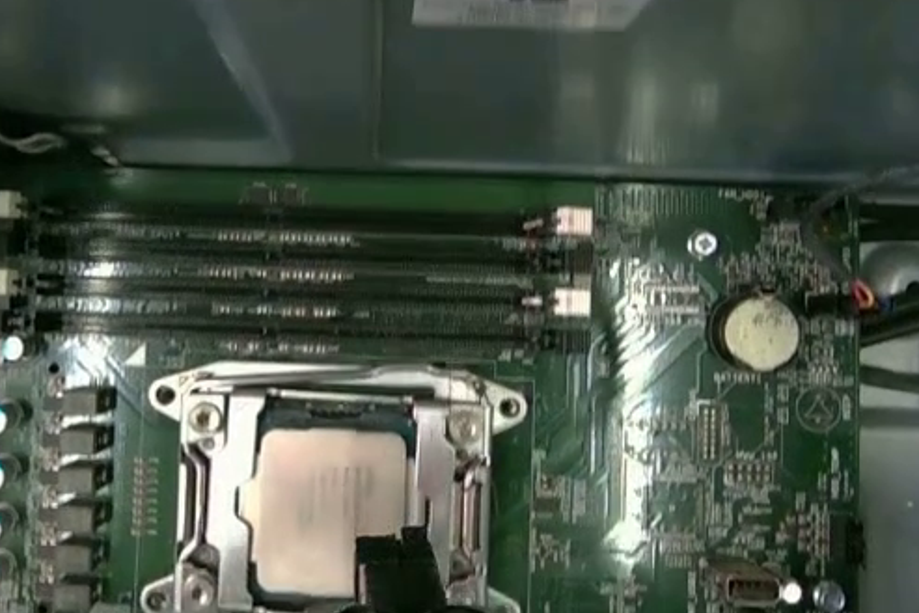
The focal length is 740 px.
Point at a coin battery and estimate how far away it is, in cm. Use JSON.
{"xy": [754, 326], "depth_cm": 19.7}
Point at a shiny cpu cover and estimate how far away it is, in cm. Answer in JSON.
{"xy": [329, 504], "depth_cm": 19.4}
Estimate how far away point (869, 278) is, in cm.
21.7
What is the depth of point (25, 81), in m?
0.14
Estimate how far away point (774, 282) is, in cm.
20.3
